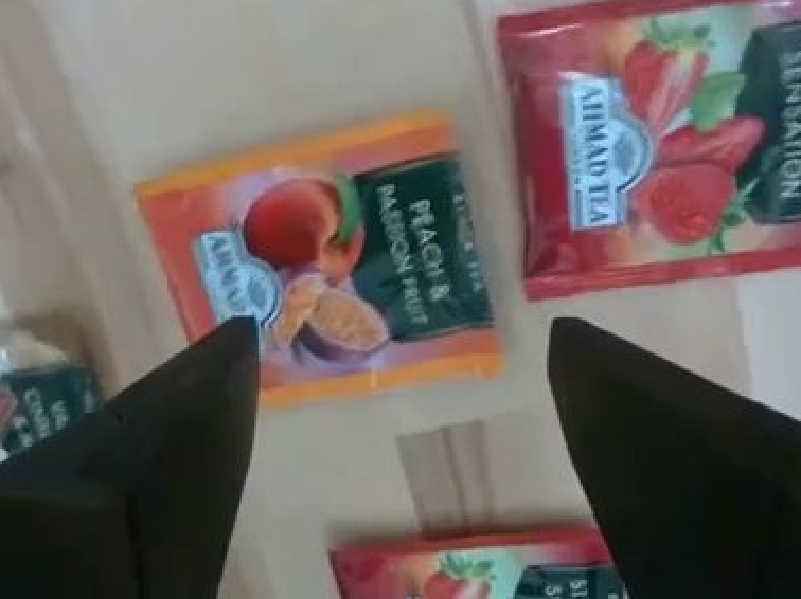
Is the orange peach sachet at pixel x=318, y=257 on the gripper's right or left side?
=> Confirmed: left.
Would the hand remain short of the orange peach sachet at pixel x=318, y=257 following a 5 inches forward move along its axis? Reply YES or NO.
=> NO.
